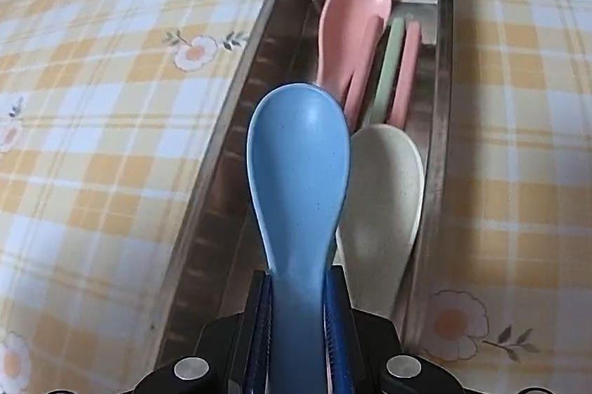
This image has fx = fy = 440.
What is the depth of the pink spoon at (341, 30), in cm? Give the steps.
Physical size ≈ 2.8 cm
Endpoints: (319, 19), (365, 42)
Apparent size = √((365 - 319)² + (42 - 19)²) = 51 px
Distance = focal length × physical size / apparent size = 440 × 2.8 / 51 = 24.2 cm
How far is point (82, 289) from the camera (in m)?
0.21
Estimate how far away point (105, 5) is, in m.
0.33
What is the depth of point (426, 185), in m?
0.15
